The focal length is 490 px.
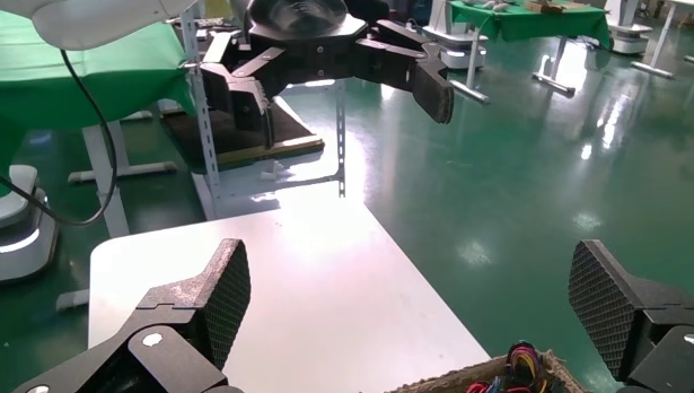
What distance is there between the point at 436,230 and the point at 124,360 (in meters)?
2.118

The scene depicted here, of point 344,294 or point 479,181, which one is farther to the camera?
point 479,181

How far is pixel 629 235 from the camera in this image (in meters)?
2.117

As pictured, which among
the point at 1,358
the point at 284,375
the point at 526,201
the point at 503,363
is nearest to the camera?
the point at 503,363

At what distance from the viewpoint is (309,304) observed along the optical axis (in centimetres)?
72.7

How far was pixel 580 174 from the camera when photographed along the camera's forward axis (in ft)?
8.490

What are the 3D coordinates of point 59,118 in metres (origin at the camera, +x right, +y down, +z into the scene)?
(-0.764, -0.207, 1.364)

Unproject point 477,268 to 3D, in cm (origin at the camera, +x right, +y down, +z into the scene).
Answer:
(52.7, 28.9, 194.0)

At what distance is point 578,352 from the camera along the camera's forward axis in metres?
1.566

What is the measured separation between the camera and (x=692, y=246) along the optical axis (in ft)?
6.726

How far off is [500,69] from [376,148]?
6.072ft

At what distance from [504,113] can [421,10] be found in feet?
5.370

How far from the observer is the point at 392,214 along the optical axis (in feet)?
7.530

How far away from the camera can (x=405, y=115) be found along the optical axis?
3253mm

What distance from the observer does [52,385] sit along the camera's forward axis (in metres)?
0.089

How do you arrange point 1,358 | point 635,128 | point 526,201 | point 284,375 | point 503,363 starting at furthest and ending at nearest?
1. point 635,128
2. point 526,201
3. point 1,358
4. point 284,375
5. point 503,363

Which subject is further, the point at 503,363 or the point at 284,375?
the point at 284,375

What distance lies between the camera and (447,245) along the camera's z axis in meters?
2.077

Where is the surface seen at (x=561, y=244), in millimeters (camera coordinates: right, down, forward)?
(923, 206, 2054)

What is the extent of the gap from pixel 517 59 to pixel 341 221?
13.043 ft

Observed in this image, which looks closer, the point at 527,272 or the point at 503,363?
the point at 503,363

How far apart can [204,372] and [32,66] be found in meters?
1.563

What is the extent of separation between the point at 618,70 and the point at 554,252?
2.835 metres
